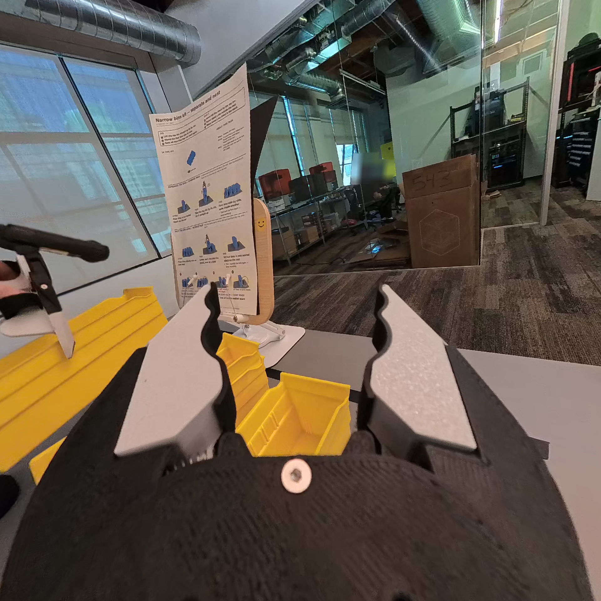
**Question:** Depth estimate for the grey table near (520, 390), please. Measure in m.
**Answer:** 0.36 m.

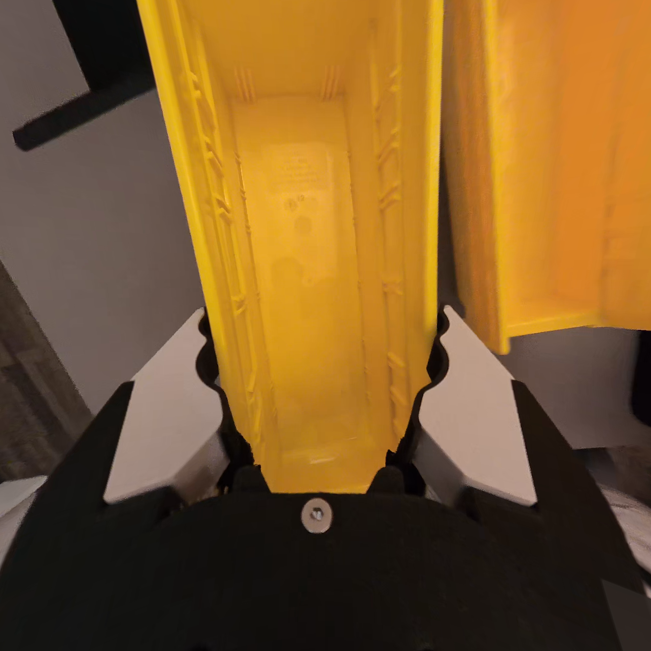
**Question:** Depth estimate for the grey tabletop near (88, 229), please. Measure in m.
**Answer:** 0.39 m.

